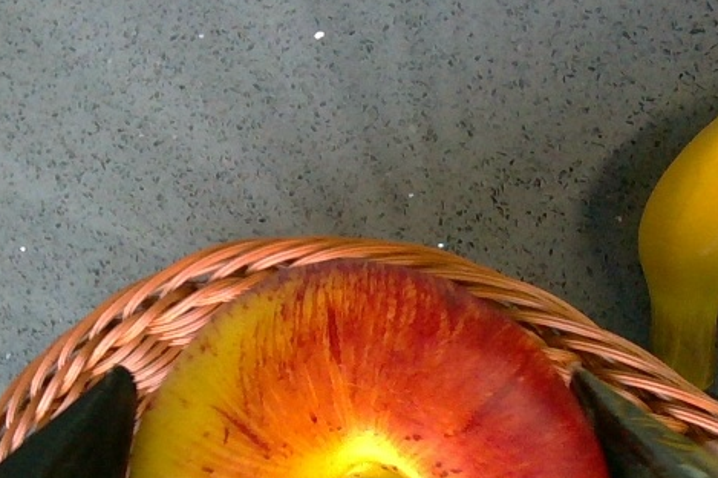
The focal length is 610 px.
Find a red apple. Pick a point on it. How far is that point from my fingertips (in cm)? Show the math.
Where the fingertips would meet: at (342, 389), depth ~ 10.2 cm
Red apple: at (362, 446), depth ~ 7.9 cm
Ahead = object depth - fingertip depth = 7.9 - 10.2 = -2.3 cm
Right of the fingertips ~ 0.1 cm
Down from the fingertips ~ 0.3 cm
Total distance = sqrt(ahead**2 + right**2 + down**2) = sqrt((-2.3)**2 + 0.1**2 + 0.3**2) = 2.3 cm
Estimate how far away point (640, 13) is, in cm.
22.6
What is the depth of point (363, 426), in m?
0.08
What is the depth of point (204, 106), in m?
0.27
